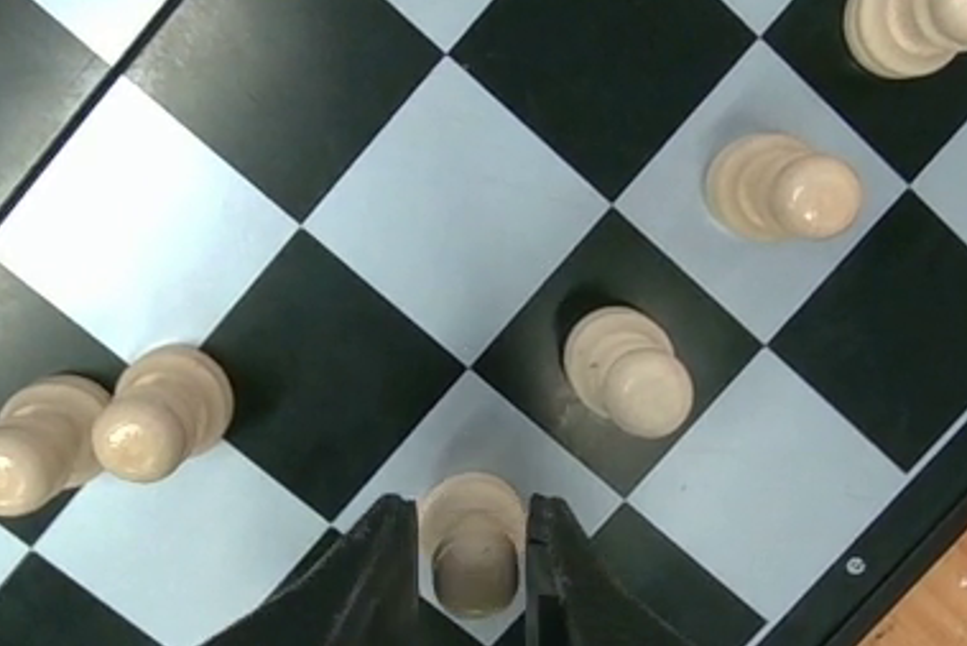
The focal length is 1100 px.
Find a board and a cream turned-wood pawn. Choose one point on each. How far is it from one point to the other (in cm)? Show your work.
Board: at (266, 72), depth ≈ 15.1 cm
Cream turned-wood pawn: at (169, 414), depth ≈ 13.7 cm
Offset across the image ≈ 4.8 cm
Depth offset = 15.1 - 13.7 = 1.4 cm
Distance = sqrt(offset across the image^2 + depth offset^2) = sqrt(4.8^2 + 1.4^2) = 5.0 cm
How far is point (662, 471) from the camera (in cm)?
16.8
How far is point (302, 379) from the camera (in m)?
0.160
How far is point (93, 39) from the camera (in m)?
0.149
